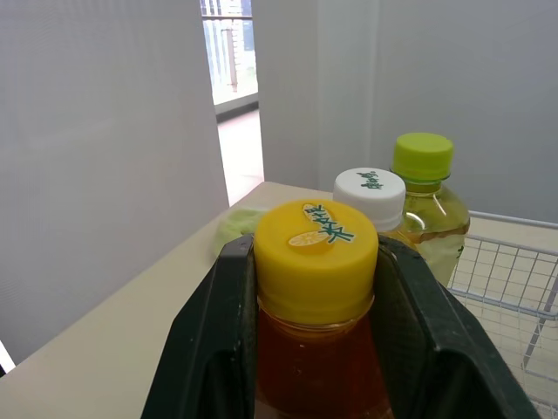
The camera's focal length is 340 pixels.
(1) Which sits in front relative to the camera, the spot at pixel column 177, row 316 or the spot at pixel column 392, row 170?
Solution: spot at pixel column 177, row 316
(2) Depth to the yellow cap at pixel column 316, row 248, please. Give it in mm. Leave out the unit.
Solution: 78
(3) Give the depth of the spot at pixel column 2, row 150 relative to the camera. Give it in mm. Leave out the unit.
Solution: 517
